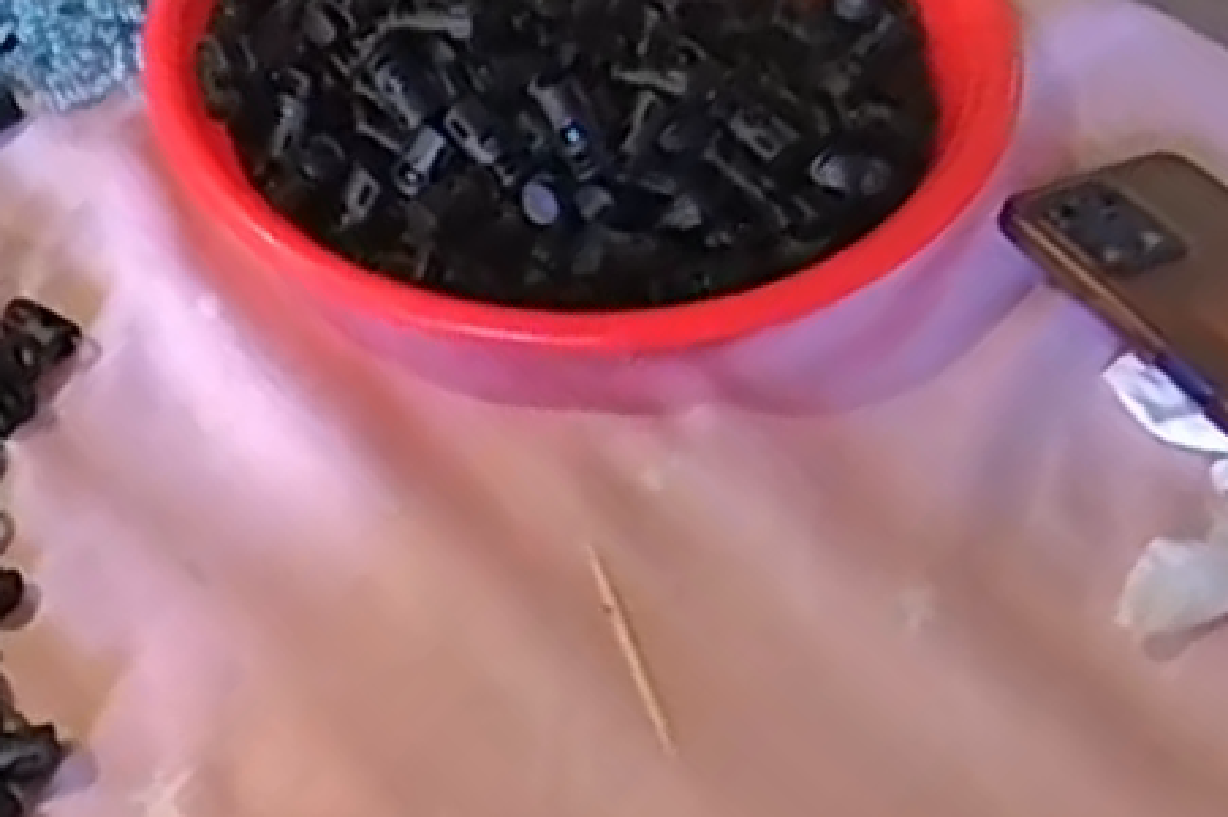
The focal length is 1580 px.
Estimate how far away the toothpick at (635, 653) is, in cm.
37.4
